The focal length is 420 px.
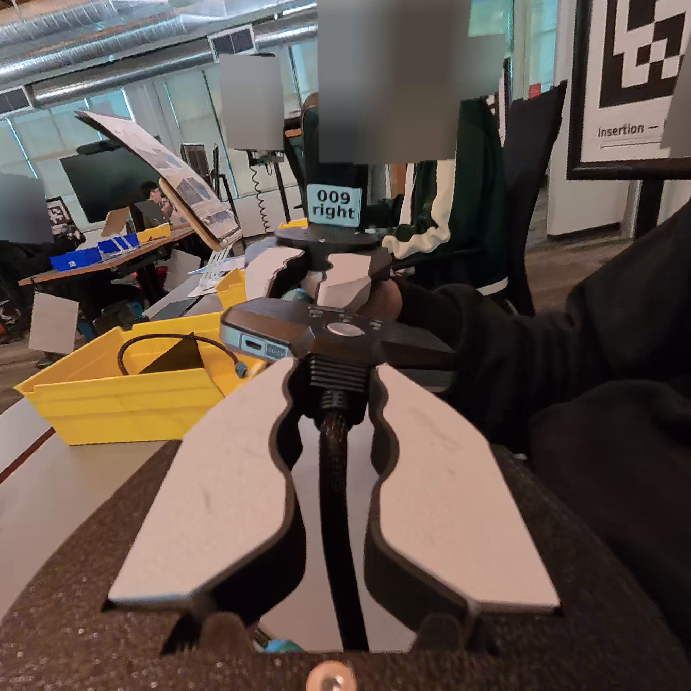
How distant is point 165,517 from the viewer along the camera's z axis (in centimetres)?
7.0

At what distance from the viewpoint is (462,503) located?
0.07 metres

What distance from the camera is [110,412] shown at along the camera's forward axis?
1.681ft

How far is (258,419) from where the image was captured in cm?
9.8

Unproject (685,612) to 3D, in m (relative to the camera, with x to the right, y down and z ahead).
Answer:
(0.149, 0.119, 0.171)

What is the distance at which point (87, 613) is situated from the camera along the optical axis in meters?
0.05

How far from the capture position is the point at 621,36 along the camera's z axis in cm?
59.5

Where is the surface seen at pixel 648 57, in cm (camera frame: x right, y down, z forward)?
(36.3, -33.7, 56.9)

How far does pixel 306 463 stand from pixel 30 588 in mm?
382

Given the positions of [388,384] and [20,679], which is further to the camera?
[388,384]

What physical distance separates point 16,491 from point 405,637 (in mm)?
503

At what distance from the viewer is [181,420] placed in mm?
504

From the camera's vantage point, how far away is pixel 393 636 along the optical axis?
24.3 cm

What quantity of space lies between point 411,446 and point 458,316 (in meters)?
0.28

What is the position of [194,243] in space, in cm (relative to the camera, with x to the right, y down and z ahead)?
(-173.8, -110.4, 492.3)

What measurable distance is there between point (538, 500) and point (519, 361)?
0.31 metres

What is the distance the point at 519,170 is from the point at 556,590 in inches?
53.65

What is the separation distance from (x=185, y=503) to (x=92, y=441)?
22.95 inches

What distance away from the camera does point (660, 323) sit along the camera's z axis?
1.094 feet
